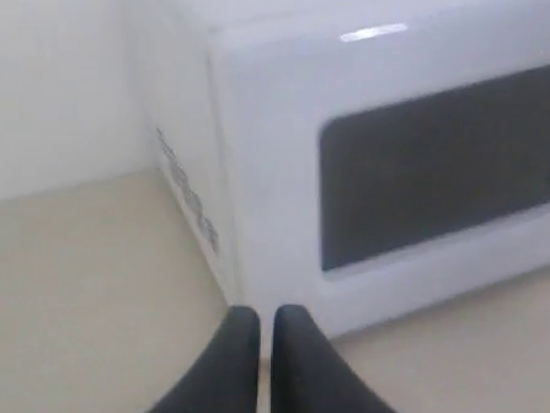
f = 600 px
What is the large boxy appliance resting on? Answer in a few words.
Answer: A beige surface
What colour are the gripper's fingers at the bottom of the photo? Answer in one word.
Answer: Black
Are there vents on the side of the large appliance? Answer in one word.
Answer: Yes
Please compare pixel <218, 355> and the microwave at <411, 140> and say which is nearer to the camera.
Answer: pixel <218, 355>
